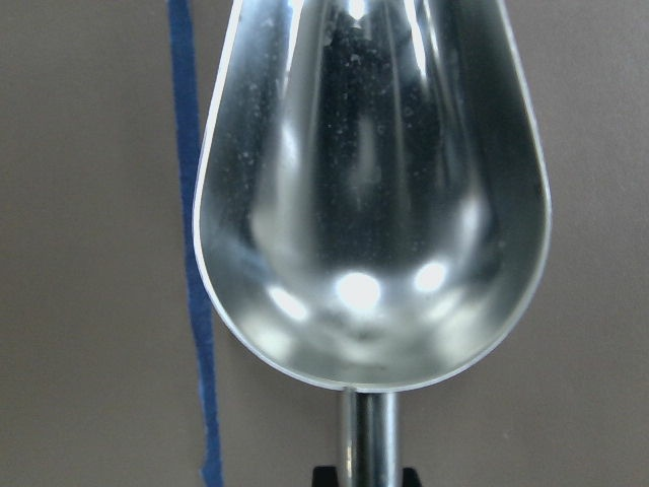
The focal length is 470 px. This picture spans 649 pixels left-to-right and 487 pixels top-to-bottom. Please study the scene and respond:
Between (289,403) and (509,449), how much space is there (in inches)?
3.62

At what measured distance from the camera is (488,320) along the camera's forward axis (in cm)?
16.8

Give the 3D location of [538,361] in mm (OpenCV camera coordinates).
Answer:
(86, 48, 188)

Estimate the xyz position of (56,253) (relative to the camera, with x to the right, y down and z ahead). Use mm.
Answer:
(-114, 5, 198)

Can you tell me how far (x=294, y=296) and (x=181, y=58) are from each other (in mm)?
107

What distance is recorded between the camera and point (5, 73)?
0.194 meters

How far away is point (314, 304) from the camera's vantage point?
0.169 meters

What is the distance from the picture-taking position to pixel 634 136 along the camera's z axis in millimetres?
180

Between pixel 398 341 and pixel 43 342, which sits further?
pixel 43 342

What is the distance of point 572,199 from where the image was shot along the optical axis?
0.601 ft

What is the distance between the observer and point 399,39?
0.169 meters

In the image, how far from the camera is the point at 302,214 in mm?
170

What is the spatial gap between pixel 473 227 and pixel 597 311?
65mm

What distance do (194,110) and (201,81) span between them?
0.012 meters

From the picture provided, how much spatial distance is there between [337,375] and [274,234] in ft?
0.179

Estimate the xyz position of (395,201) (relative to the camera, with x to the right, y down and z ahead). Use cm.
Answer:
(2.5, -1.5, 16.9)

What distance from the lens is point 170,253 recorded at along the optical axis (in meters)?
0.195

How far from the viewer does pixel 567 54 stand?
0.589 ft

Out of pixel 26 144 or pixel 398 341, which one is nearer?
pixel 398 341

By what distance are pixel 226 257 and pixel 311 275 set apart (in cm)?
3.1
